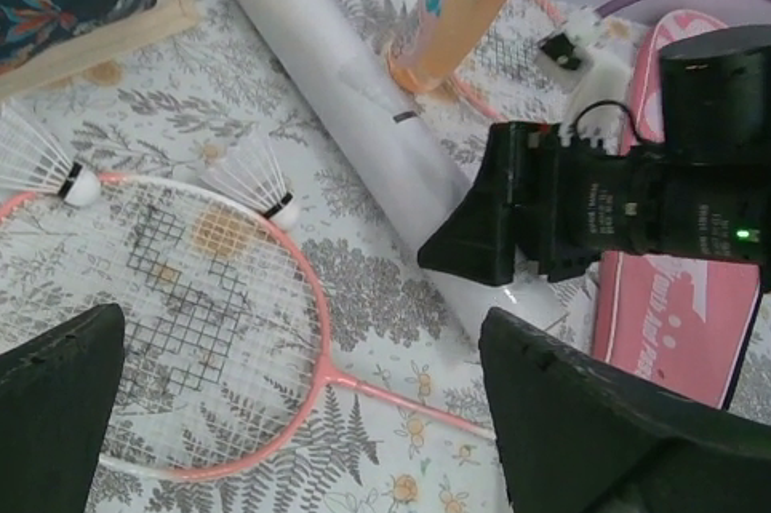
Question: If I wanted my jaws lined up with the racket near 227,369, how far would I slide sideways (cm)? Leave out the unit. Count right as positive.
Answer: -5.1

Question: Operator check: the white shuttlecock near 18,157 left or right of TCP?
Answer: left

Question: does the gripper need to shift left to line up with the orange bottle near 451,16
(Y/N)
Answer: N

